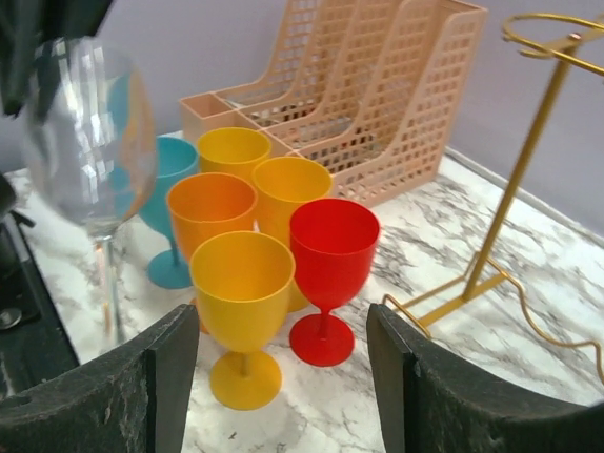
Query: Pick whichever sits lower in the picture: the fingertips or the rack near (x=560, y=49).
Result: In the picture, the fingertips appear lower than the rack near (x=560, y=49).
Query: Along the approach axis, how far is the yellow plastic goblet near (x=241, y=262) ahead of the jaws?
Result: 0.174 m along the approach axis.
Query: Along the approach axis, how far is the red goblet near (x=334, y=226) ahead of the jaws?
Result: 0.230 m along the approach axis.
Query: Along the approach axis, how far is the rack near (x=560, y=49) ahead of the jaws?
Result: 0.231 m along the approach axis.
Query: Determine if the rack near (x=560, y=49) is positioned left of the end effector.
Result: no
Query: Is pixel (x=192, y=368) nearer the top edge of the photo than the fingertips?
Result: No.
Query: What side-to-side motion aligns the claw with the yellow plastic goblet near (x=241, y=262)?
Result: Roughly 0.047 m left.
